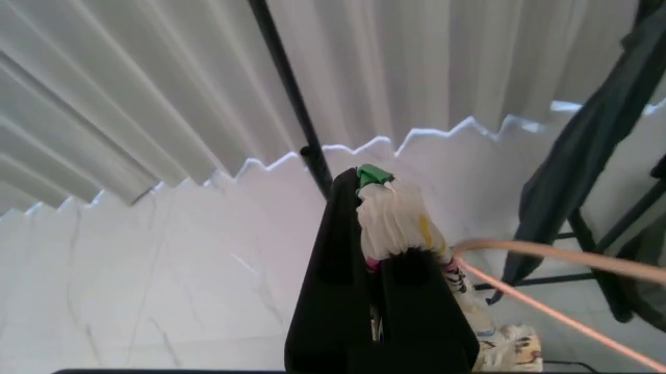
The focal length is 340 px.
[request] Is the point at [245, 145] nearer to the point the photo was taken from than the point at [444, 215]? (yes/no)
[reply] no
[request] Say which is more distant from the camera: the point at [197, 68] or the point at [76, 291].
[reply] the point at [76, 291]
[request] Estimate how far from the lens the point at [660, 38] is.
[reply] 1.0 feet
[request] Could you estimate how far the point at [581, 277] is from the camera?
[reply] 3.4 feet
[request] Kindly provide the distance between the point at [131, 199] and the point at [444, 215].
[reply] 4.8 feet
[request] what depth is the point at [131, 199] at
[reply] 5.5 feet
